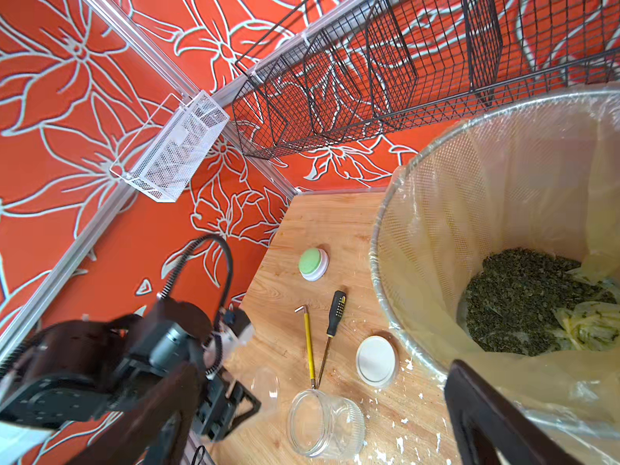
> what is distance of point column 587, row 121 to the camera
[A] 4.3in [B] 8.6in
[B]
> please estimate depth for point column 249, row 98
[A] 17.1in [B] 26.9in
[B]
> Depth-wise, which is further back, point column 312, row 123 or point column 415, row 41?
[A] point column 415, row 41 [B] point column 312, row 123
[B]
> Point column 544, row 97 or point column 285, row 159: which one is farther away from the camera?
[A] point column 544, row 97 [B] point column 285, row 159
[B]
